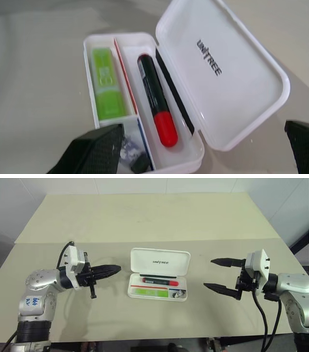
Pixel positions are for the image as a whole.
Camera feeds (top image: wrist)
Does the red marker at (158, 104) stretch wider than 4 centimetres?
Nope
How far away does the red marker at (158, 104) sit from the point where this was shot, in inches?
9.8 inches
